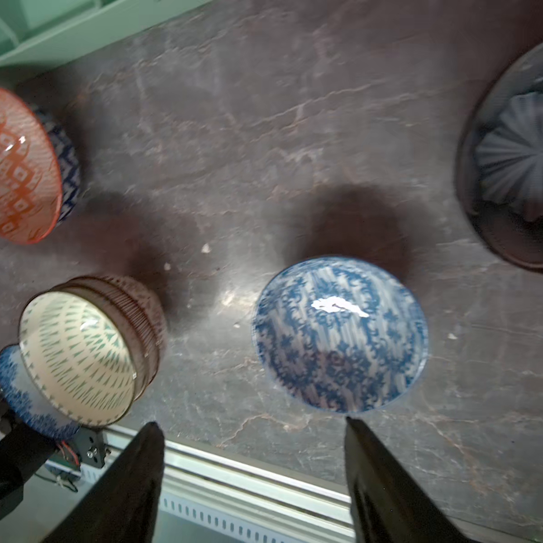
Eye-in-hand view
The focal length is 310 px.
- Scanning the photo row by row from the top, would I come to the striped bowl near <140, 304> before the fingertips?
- yes
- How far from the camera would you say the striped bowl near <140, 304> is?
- approx. 9.9 inches
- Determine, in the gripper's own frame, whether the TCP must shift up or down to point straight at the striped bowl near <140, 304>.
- down
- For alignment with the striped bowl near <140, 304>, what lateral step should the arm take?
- 3.6 inches to the left
